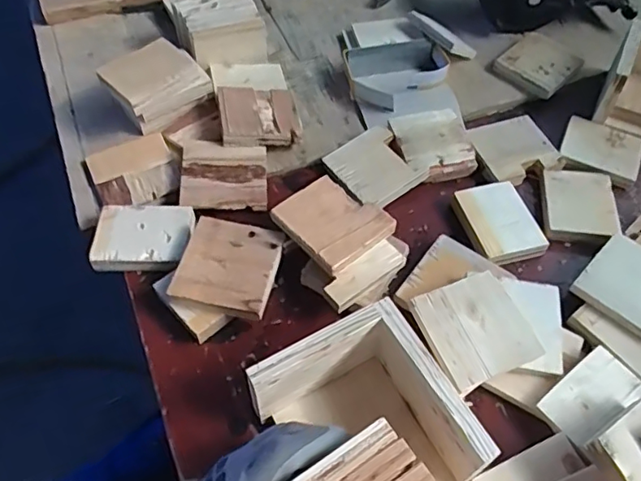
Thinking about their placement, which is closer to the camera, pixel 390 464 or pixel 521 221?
pixel 390 464

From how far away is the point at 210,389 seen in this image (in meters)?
0.500

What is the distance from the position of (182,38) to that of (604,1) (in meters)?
0.580

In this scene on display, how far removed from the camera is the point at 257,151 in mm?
635

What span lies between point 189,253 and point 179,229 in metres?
0.048

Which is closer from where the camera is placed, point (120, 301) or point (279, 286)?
point (279, 286)

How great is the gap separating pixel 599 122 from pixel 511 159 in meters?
0.138

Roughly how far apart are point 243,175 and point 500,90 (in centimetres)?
35.6

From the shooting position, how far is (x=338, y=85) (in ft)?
2.356

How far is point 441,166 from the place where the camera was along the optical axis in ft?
2.051

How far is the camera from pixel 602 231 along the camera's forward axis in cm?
56.5

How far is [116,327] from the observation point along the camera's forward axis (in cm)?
127.4

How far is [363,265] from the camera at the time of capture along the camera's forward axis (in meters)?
0.532

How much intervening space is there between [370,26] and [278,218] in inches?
14.33

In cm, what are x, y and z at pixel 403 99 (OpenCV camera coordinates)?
(10.5, -17.8, 70.0)

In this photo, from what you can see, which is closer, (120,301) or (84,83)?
(84,83)

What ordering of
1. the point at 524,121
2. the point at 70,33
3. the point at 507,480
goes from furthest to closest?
the point at 70,33 > the point at 524,121 > the point at 507,480

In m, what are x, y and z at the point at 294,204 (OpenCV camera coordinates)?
(-0.025, -0.036, 0.552)

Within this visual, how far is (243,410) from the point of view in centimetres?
48.8

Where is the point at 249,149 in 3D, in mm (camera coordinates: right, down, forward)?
(-79, -103, 632)

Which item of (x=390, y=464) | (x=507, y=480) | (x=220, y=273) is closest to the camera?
(x=390, y=464)

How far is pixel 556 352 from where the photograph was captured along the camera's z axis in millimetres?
491

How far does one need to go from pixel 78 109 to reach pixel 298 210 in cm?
31.5
